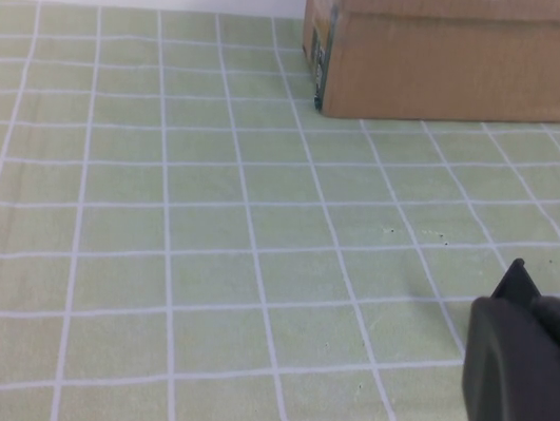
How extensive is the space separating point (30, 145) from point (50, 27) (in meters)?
0.163

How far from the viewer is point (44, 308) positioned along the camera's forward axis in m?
0.323

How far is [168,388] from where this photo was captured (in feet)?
0.975

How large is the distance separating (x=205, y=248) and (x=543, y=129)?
291mm

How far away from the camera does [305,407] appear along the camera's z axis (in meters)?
0.297

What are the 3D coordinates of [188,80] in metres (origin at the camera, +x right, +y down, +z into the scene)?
(-0.071, -0.101, 0.500)

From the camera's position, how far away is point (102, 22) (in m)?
0.552

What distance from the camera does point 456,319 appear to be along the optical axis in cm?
34.6

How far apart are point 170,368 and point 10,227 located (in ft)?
0.437

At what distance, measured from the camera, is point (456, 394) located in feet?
1.021

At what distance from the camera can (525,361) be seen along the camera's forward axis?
8.6 cm

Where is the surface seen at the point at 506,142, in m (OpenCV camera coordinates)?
(0.168, -0.050, 0.479)

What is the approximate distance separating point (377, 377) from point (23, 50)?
0.376 m

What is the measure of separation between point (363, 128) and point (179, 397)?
25.7 cm

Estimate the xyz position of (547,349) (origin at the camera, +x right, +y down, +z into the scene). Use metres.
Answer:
(0.037, 0.019, 0.089)

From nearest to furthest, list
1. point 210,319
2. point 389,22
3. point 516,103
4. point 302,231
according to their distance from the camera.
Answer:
point 210,319
point 302,231
point 389,22
point 516,103

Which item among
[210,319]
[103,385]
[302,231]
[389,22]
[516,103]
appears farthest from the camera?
[516,103]

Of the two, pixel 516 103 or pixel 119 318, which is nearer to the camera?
pixel 119 318

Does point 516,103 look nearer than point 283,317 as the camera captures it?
No

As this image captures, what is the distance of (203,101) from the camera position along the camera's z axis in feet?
1.573

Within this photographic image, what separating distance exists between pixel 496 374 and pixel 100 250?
0.303m

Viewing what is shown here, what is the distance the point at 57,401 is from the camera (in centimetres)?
28.7

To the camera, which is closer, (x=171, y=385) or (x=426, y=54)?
(x=171, y=385)
